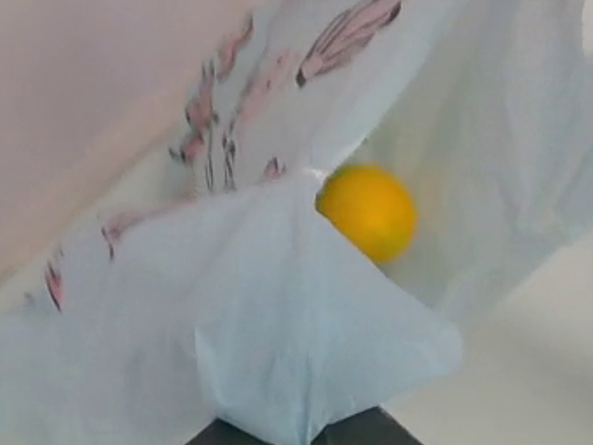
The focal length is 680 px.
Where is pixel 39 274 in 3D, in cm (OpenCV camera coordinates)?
(-20.7, 4.2, 54.4)

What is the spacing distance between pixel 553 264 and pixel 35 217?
41.7 centimetres

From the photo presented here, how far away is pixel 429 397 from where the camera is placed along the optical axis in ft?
1.589

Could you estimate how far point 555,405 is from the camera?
47.5cm

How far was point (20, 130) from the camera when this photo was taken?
0.504 metres

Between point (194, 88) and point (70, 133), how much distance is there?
4.99 inches

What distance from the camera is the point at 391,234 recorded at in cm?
44.7

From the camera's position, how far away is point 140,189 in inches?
22.71

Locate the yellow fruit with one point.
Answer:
(367, 213)

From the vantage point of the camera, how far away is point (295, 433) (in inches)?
3.53

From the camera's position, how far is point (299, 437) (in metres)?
0.089

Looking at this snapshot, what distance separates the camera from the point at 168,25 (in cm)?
56.6

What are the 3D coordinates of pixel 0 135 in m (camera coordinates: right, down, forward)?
(-0.213, -0.062, 0.494)

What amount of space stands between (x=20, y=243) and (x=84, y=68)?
15.2 cm
